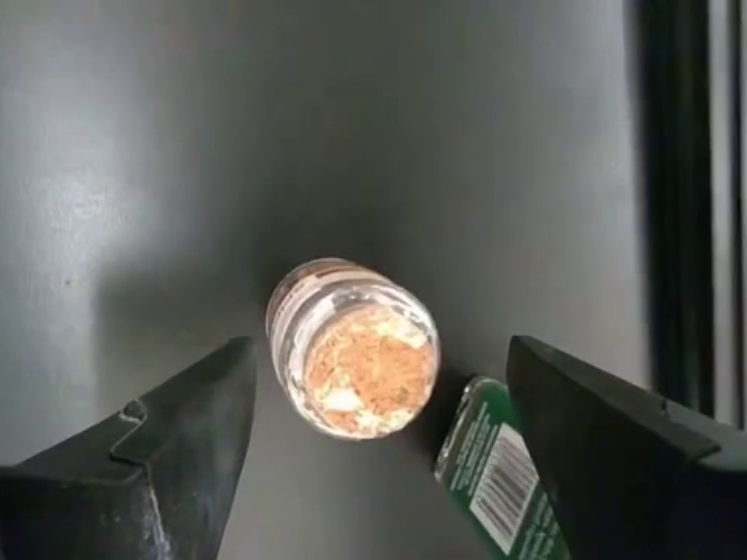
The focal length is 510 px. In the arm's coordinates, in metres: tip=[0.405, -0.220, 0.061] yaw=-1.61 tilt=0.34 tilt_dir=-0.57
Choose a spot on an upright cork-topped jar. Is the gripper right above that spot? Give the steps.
Upright cork-topped jar: pixel (352, 349)
Going straight down, the gripper lands at: (383, 355)
Gap right in the picture ≈ -0.007 m
Gap up in the picture ≈ 0.002 m
Picture right, in the arm's axes = (cos(yaw), sin(yaw)) = (cos(-1.61), sin(-1.61)) = (-0.039, -0.999)
Picture up, in the arm's axes = (-sin(yaw), cos(yaw)) = (0.999, -0.039)
Move = gap right × picture right + gap up × picture up = -0.007 × (-0.039, -0.999) + 0.002 × (0.999, -0.039) = (0.002, 0.007) m
Goal = tip + move = (0.405, -0.220) + (0.002, 0.007) = (0.407, -0.213) m
Length of the move = √(0.002² + 0.007²) = 0.007 m
Lined up (within 0.02 m)? 0.007 < 0.02, so yes
